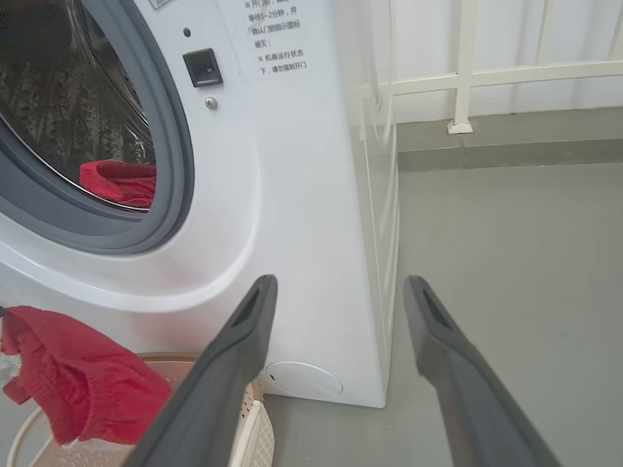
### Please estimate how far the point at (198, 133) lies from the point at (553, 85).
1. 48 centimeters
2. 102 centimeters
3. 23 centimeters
2

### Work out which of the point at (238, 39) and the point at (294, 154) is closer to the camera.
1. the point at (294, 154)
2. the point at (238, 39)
2

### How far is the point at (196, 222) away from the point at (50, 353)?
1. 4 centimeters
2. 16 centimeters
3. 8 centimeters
2

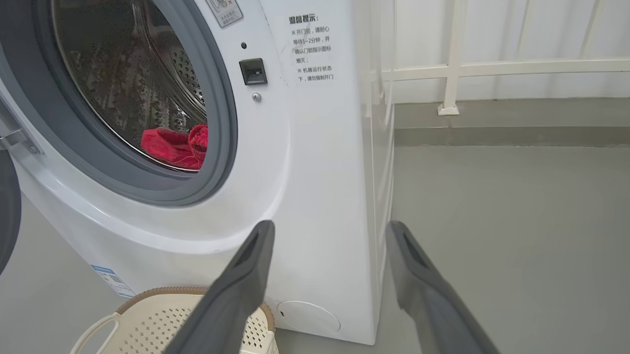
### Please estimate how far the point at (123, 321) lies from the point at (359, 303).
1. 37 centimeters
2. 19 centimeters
1

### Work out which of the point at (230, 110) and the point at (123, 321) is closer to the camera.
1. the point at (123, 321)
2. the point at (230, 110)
2

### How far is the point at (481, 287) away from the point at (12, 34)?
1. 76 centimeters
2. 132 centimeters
1

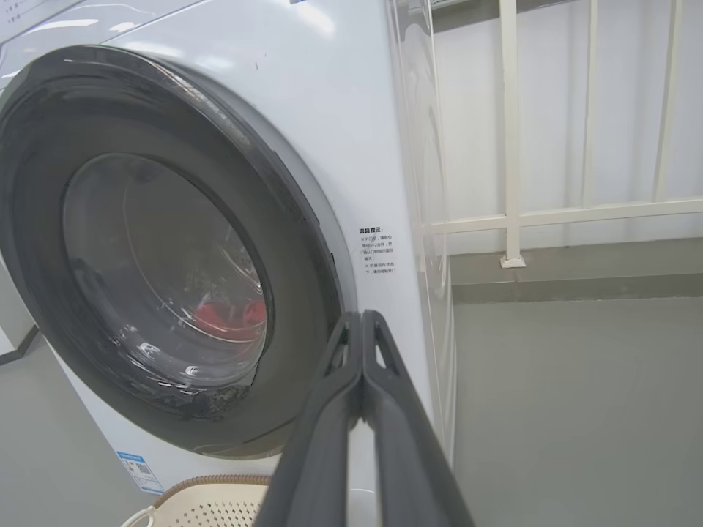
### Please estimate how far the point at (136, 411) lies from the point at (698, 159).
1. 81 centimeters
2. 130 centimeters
2

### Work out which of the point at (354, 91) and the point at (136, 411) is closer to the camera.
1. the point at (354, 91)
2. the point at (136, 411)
1

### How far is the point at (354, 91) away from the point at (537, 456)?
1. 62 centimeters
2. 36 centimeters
1

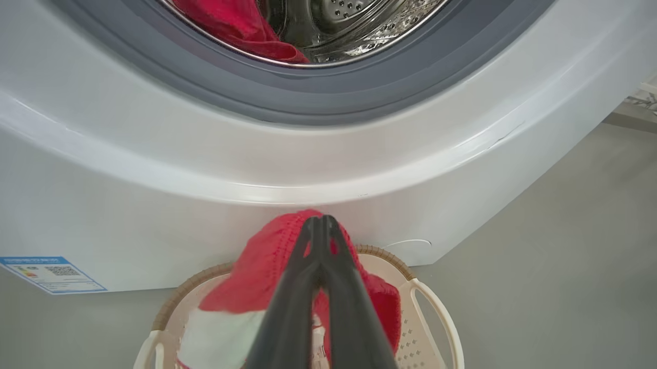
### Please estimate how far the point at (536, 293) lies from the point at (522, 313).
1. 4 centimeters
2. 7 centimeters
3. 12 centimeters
2

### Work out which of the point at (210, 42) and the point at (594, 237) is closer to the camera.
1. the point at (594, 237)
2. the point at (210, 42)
2

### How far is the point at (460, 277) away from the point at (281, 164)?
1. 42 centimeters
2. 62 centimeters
1

